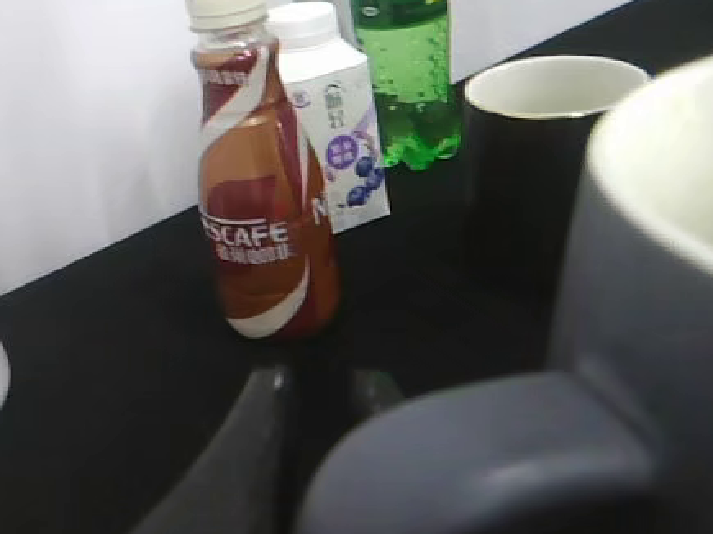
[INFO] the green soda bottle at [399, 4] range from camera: 0.457 m.
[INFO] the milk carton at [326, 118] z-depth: 0.415 m.
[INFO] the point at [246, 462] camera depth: 0.088 m.
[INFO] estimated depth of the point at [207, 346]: 0.368 m.
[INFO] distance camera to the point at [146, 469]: 0.306 m.
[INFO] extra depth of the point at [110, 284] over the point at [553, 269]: 0.057 m.
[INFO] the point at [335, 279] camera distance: 0.364 m.
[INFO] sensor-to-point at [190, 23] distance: 0.311 m.
